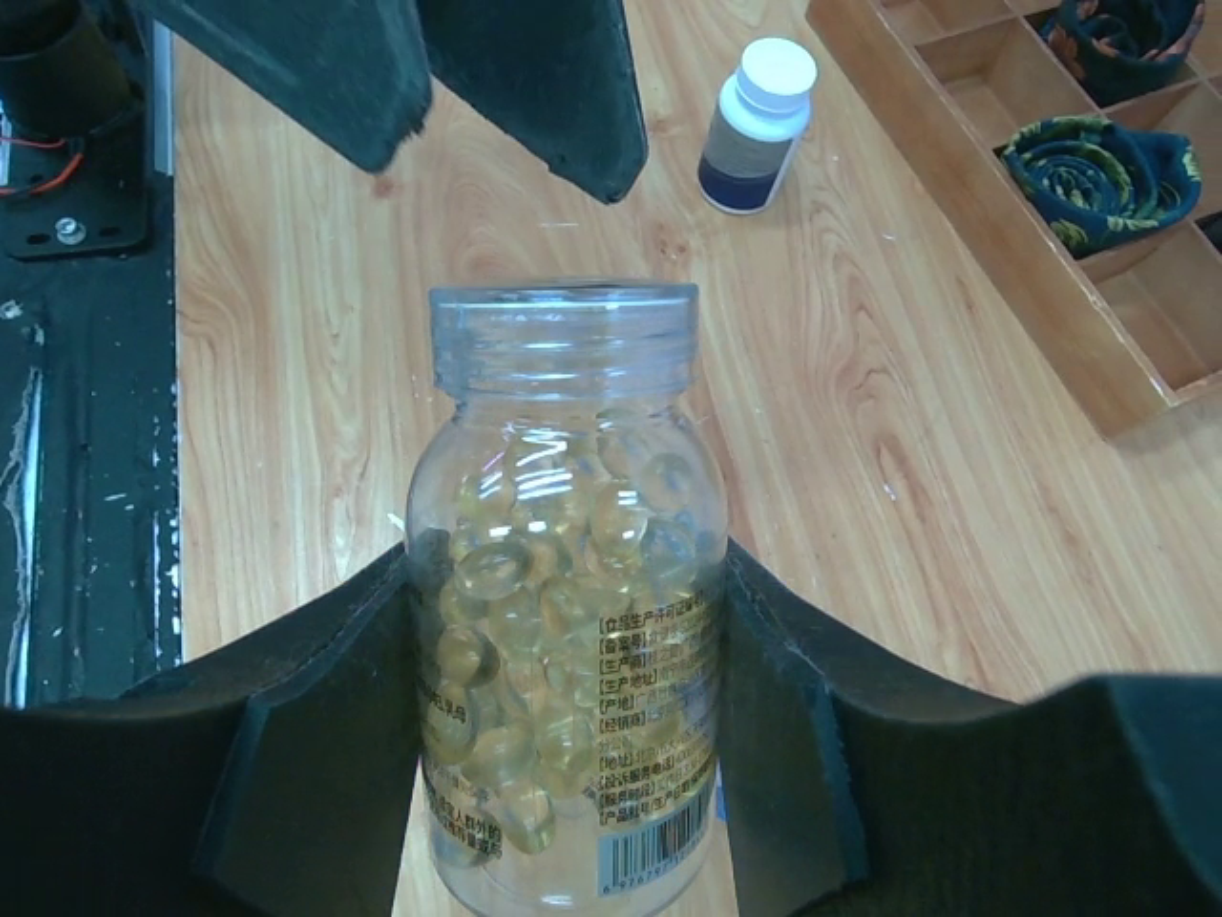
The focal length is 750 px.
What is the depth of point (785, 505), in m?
0.381
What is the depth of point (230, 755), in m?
0.062
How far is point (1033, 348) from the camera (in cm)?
43.1
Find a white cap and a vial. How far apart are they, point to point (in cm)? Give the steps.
White cap: pixel (778, 71), depth ≈ 37.2 cm
Vial: pixel (760, 115), depth ≈ 38.3 cm
Gap across the image ≈ 1.8 cm
Depth gap = 38.3 − 37.2 = 1.1 cm
Total distance = √(gap across the image² + depth gap²) = √(1.8² + 1.1²) = 2.1 cm
